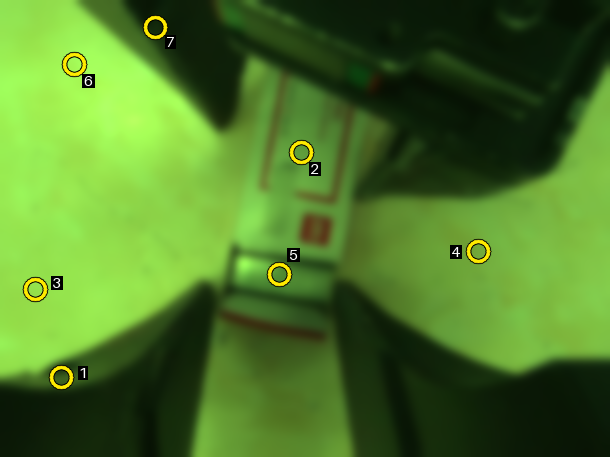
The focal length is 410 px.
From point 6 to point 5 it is 113 mm.
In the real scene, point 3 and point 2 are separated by 111 mm, point to point.
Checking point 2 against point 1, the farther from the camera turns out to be point 2.
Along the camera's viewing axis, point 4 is 157 mm out.
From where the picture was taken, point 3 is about 148 mm away.
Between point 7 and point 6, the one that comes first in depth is point 7.
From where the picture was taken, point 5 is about 148 mm away.
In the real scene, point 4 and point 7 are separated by 131 mm, point to point.
